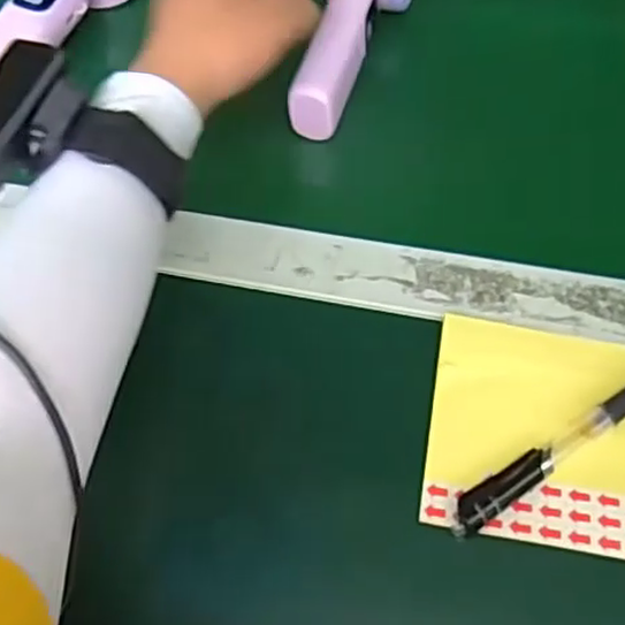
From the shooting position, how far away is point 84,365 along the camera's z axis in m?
0.307

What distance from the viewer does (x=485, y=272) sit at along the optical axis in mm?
402

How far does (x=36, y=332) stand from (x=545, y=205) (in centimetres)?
65.1

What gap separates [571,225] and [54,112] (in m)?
0.612

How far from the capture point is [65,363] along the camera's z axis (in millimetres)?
297

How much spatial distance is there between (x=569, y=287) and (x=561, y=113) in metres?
0.479

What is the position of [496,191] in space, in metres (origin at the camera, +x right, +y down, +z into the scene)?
(0.203, -0.133, 0.847)

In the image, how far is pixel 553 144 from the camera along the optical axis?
0.815 m

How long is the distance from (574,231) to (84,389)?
2.050 ft

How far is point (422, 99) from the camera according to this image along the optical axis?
876mm

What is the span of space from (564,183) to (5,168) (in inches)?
24.67

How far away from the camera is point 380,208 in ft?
2.935

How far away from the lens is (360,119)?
0.889 metres

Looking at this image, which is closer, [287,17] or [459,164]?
[287,17]

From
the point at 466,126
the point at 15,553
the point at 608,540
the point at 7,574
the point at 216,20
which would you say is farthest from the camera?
the point at 466,126

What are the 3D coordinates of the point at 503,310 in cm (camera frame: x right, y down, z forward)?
(9.6, -0.2, 39.0)

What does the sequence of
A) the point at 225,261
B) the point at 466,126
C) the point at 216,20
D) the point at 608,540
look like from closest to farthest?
the point at 608,540
the point at 216,20
the point at 225,261
the point at 466,126

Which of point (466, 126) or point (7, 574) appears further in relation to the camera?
point (466, 126)

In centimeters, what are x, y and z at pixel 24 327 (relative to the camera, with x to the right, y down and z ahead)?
(-10.4, 0.5, 28.2)

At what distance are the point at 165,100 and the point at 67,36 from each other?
18.5 cm

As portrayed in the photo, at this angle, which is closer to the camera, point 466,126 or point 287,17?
point 287,17

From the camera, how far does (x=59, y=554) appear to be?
0.284 metres

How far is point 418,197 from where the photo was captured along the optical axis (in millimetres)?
881
